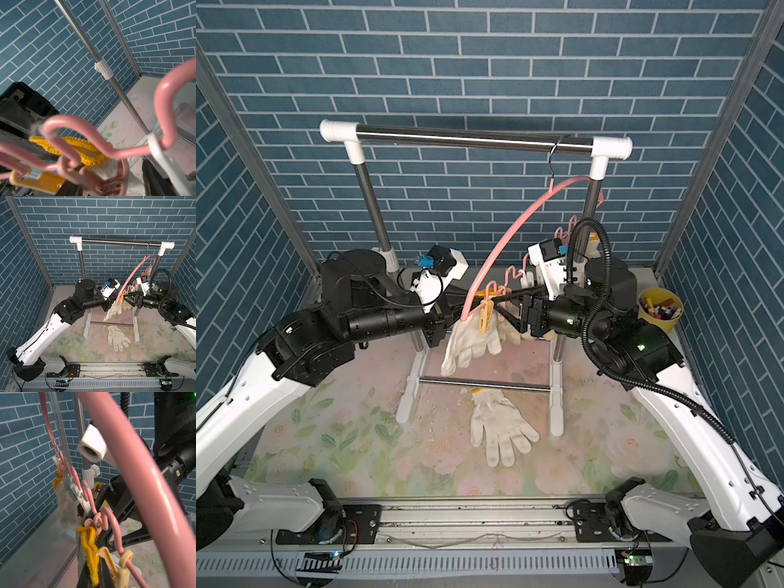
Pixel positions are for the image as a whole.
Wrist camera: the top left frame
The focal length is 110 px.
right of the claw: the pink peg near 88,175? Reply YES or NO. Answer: NO.
